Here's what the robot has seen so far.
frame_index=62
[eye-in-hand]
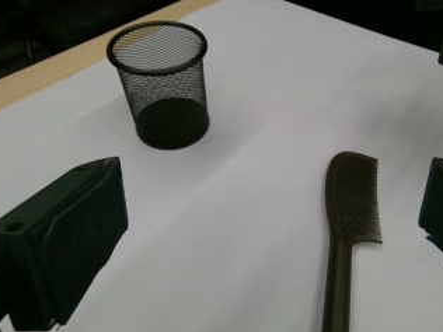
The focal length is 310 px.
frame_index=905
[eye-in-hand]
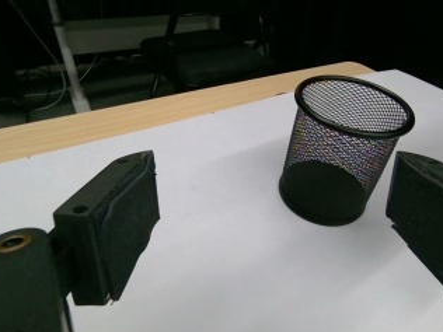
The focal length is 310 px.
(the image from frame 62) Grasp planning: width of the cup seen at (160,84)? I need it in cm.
Around 7.4 centimetres across.
